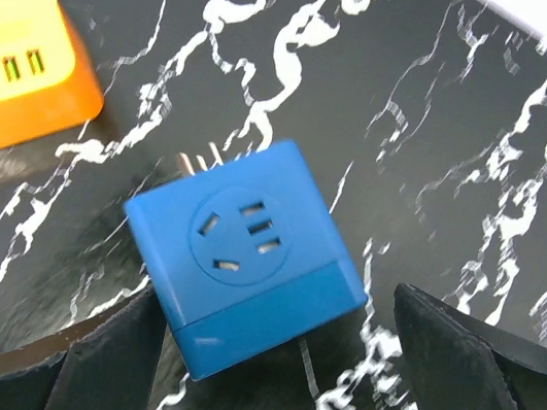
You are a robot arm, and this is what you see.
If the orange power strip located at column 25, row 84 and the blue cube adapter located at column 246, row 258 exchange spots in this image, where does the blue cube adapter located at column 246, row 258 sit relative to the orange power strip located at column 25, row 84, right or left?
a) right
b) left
b)
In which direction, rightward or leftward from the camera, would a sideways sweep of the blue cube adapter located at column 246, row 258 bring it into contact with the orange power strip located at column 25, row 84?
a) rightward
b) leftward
b)
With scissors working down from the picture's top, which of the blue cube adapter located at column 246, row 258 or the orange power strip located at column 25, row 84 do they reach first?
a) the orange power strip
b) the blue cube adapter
a)
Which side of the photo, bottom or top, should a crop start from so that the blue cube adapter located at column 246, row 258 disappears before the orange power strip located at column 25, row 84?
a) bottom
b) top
a)
